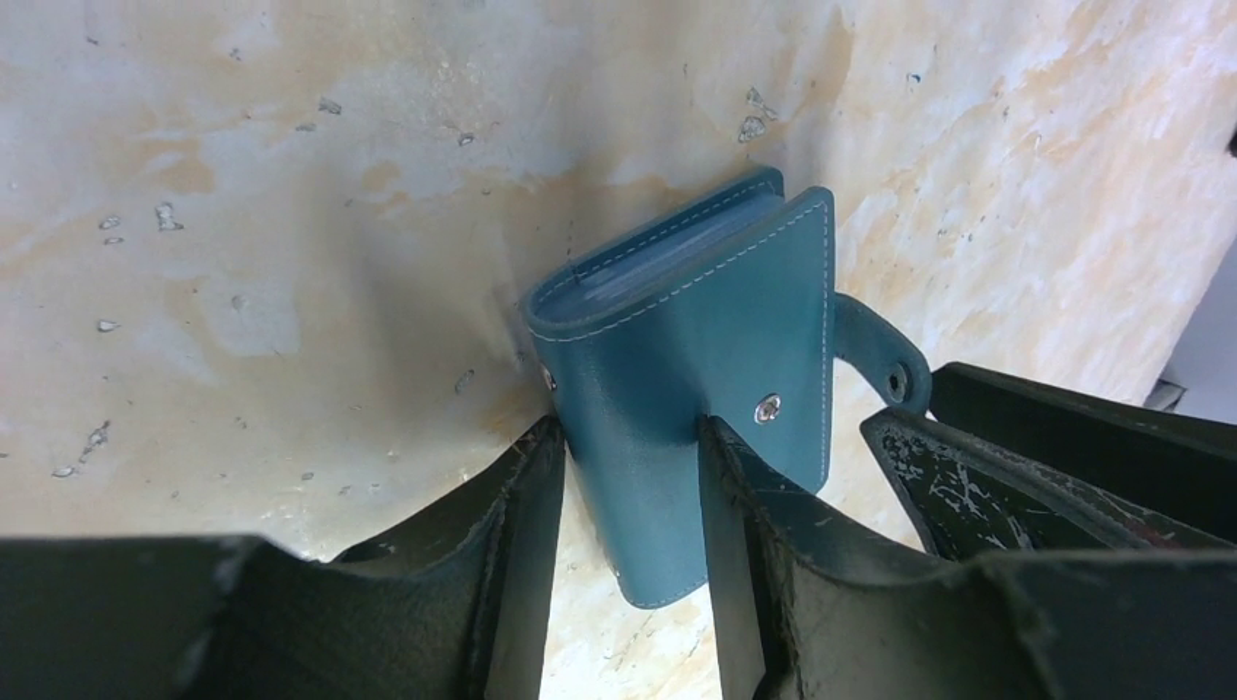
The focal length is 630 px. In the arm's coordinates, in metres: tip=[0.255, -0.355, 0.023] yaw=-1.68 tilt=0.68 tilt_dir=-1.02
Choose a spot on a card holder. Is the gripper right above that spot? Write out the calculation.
Card holder: at (693, 324)
Going straight down, the gripper lands at: (629, 431)
Offset right in the picture ≈ 0.010 m
Offset up in the picture ≈ 0.029 m
Picture right, in the arm's axes = (cos(yaw), sin(yaw)) = (cos(-1.68), sin(-1.68)) = (-0.109, -0.994)
Picture up, in the arm's axes = (-sin(yaw), cos(yaw)) = (0.994, -0.109)
Move = offset right × picture right + offset up × picture up = 0.010 × (-0.109, -0.994) + 0.029 × (0.994, -0.109) = (0.028, -0.013) m
New position = tip + move = (0.255, -0.355) + (0.028, -0.013) = (0.283, -0.368) m
Length of the move = √(0.028² + (-0.013)²) = 0.031 m
Lined up (within 0.02 m)? 0.031 ≥ 0.02, so no
